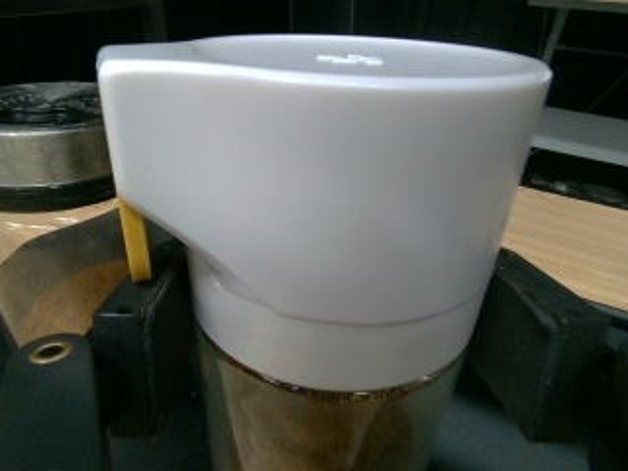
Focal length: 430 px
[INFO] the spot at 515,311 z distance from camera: 7.4 centimetres
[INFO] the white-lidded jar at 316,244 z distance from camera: 5.4 centimetres
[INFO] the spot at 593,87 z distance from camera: 139.0 centimetres
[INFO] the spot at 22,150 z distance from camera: 8.2 centimetres
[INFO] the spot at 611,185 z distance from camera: 162.5 centimetres
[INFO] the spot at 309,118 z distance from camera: 4.6 centimetres
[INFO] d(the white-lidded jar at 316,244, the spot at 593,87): 166.7 centimetres
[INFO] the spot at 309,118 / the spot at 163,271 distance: 4.4 centimetres
